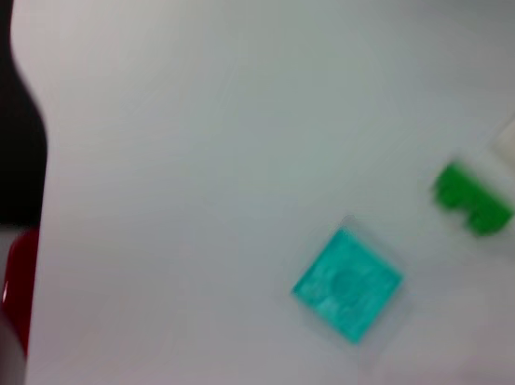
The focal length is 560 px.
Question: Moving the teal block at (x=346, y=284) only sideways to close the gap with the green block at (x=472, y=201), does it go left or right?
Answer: right

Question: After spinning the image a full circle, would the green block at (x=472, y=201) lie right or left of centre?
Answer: right

